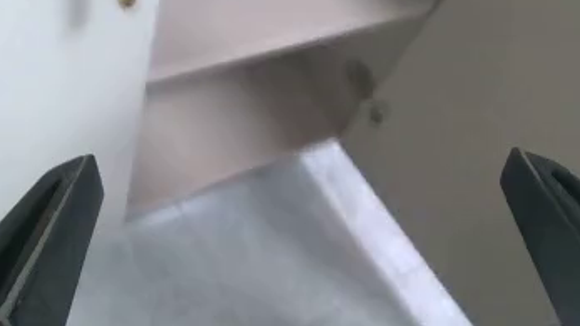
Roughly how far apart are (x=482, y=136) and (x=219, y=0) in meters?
0.353

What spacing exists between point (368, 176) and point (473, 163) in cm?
19.1

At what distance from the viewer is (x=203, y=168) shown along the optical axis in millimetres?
762

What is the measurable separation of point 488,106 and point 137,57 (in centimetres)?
42.3

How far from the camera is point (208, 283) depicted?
2.644 ft

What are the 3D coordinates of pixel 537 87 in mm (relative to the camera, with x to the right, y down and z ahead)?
(263, -79, 598)

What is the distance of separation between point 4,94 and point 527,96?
20.31 inches

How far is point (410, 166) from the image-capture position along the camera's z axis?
0.784 metres

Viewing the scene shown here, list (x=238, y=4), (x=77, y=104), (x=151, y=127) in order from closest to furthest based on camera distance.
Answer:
(x=77, y=104), (x=238, y=4), (x=151, y=127)

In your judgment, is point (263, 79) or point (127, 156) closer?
point (127, 156)

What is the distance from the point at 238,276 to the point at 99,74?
50.6 cm

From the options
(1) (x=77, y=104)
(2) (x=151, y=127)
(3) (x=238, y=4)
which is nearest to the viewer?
(1) (x=77, y=104)

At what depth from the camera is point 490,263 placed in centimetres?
76.4

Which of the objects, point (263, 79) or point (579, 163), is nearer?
point (579, 163)

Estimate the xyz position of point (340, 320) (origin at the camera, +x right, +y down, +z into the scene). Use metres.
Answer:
(0.078, 0.249, 0.853)

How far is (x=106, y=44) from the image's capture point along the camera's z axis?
0.359m

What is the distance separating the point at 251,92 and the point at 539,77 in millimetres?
412

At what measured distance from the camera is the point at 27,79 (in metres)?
0.344

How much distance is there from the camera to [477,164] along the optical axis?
27.57 inches

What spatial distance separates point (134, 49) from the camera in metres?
0.384

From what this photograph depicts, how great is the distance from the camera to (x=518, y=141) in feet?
2.099

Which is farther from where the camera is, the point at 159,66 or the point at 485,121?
the point at 485,121

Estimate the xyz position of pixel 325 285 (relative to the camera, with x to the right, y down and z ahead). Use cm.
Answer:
(5.5, 19.7, 87.2)
